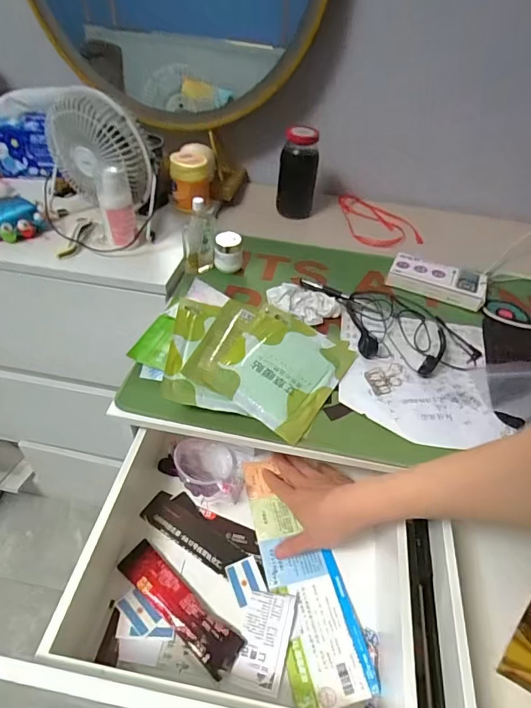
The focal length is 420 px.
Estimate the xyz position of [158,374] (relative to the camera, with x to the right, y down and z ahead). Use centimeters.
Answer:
(-12.1, 2.3, 47.8)

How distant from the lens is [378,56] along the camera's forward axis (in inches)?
22.05

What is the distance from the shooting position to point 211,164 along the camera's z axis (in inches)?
29.81

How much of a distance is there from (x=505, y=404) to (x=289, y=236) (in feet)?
1.60

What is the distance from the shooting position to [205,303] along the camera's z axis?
0.54 metres

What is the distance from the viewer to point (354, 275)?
75.0 centimetres

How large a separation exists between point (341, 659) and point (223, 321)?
36.8 cm

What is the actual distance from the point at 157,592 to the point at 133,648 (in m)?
0.05

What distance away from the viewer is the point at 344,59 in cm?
56.5

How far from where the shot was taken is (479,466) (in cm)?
31.4

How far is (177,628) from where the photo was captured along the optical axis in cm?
40.2

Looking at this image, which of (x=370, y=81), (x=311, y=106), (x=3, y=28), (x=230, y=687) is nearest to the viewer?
(x=230, y=687)

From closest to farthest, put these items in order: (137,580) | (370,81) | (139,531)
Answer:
(137,580)
(139,531)
(370,81)

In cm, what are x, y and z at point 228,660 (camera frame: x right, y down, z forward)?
(-3.4, 28.2, 38.9)

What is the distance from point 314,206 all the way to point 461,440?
624 mm

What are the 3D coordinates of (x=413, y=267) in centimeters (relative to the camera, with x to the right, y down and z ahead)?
(22.5, -13.1, 64.1)

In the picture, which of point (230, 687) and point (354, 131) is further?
point (354, 131)

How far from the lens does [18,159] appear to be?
2.563ft

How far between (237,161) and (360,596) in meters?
0.81

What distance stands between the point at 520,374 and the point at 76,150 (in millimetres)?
664

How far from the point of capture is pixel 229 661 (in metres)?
0.39

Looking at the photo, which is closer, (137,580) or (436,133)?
(137,580)

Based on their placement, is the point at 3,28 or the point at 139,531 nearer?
the point at 139,531
